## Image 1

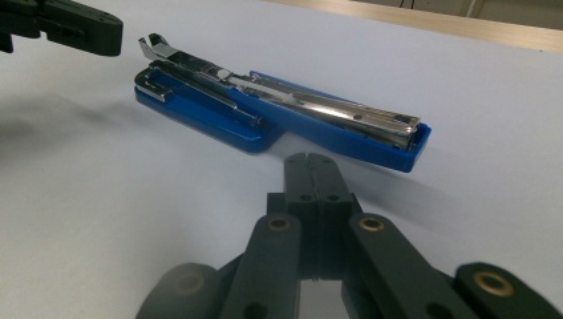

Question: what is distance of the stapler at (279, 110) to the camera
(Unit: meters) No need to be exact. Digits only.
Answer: 0.16

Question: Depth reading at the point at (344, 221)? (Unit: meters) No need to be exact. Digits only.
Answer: 0.08

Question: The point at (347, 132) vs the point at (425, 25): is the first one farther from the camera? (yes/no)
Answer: no

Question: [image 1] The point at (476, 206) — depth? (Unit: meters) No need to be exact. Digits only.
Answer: 0.14

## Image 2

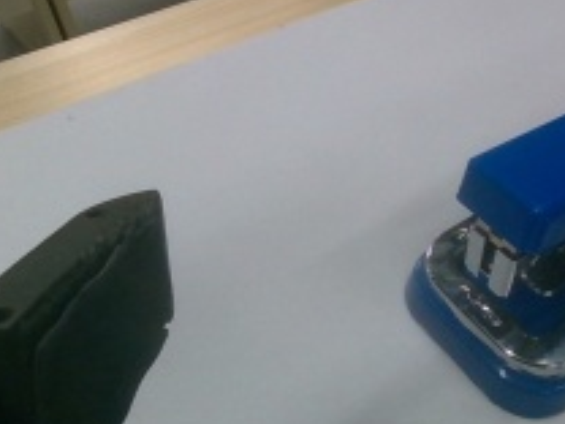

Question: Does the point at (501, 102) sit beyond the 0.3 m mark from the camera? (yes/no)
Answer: no

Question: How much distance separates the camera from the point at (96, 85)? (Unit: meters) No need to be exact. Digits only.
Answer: 0.32

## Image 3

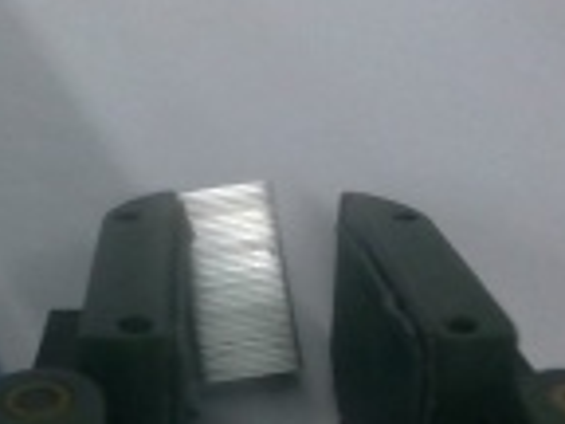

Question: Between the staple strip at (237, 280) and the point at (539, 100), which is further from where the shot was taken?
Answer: point at (539, 100)

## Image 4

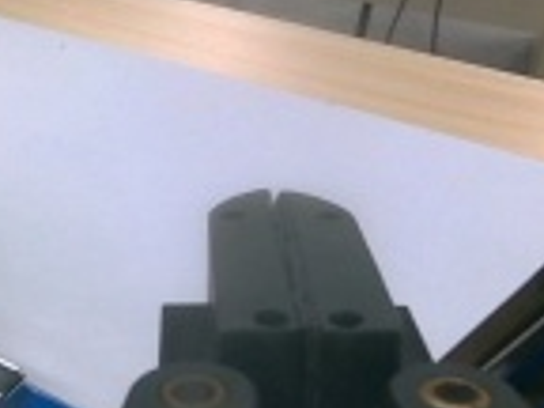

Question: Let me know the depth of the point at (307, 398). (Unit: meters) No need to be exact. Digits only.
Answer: 0.08

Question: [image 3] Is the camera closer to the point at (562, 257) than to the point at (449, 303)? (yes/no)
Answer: no

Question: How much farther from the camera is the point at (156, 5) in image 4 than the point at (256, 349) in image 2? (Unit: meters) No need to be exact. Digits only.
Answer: 0.24

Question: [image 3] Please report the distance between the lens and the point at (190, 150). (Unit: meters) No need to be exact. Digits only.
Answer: 0.12

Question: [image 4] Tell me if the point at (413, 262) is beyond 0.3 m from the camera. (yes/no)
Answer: no

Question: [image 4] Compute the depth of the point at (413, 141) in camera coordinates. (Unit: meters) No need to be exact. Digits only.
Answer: 0.28

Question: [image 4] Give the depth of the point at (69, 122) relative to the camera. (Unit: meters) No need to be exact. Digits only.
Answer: 0.28

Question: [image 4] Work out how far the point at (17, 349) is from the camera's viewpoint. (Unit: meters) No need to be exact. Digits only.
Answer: 0.20

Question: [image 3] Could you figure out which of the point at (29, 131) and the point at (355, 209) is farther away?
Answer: point at (29, 131)

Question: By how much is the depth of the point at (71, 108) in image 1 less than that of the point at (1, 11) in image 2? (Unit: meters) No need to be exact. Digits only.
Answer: 1.02

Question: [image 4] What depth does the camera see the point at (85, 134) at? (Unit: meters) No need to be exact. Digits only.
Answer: 0.27

